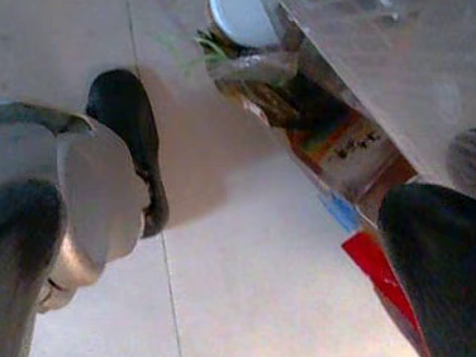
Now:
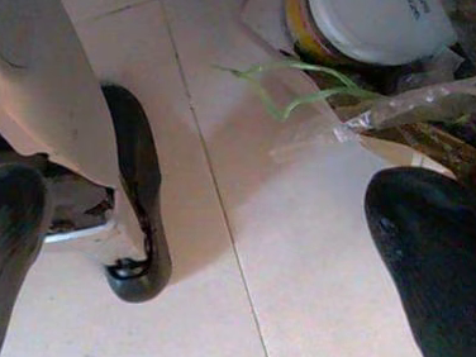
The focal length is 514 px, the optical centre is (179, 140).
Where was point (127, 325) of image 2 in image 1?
hidden
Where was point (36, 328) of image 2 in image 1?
out of view
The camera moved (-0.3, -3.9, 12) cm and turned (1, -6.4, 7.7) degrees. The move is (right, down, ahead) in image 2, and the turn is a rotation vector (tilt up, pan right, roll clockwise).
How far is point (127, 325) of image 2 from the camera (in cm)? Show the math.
Match in image 1: hidden, so can't triangulate
Depth by eye ~ 53.9 cm
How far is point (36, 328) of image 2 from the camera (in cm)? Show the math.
Match in image 1: out of view, so can't triangulate
Depth by eye ~ 54.5 cm
